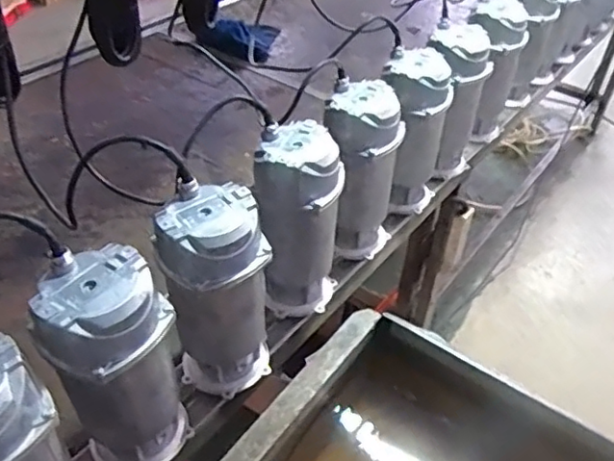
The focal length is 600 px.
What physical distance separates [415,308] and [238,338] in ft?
3.11

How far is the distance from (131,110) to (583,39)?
4.436ft

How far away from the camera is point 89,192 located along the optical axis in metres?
1.22

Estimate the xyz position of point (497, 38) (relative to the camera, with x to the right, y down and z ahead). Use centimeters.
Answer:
(39.8, -40.3, 125.1)

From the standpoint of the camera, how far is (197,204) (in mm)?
744

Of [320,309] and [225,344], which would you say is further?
[320,309]

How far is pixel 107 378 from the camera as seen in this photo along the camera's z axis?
0.63 meters

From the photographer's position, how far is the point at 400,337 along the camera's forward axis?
101.4 cm

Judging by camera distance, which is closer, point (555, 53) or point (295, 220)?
point (295, 220)

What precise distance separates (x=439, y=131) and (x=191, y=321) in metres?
0.59

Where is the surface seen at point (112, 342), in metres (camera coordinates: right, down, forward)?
(-0.200, 0.115, 0.623)

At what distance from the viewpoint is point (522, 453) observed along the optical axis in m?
0.96

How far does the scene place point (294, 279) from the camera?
0.95 metres

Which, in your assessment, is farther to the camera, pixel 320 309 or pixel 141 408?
pixel 320 309

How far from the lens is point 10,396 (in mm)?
539

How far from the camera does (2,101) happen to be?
2.760ft

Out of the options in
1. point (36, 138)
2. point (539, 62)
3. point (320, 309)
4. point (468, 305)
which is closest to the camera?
point (320, 309)

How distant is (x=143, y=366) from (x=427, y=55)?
721 mm

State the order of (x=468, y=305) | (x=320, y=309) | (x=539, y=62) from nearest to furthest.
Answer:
(x=320, y=309) < (x=539, y=62) < (x=468, y=305)

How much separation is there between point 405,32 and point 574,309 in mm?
1159

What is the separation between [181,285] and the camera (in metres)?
0.73

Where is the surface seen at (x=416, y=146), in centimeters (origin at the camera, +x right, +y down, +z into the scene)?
(20.3, -15.5, 111.3)

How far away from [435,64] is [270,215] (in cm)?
42.4
